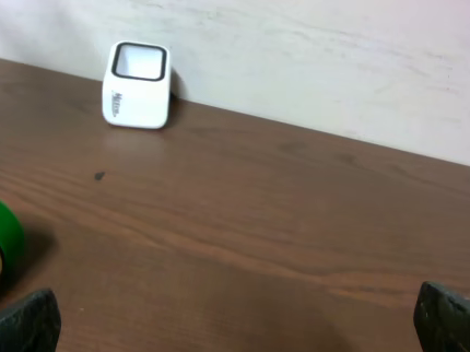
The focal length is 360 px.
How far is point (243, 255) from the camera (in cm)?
32.5
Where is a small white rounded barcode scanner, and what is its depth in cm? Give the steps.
Position in the image: (138, 71)
Endpoints: (103, 82), (169, 87)
Apparent span = √((169 − 103)² + (87 − 82)²) = 66 px
Physical span ≈ 8.6 cm
Depth = focal length × physical span ÷ apparent span = 360 × 8.6 ÷ 66 = 46.9 cm
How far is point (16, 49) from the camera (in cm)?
61.7
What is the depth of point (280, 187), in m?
0.428
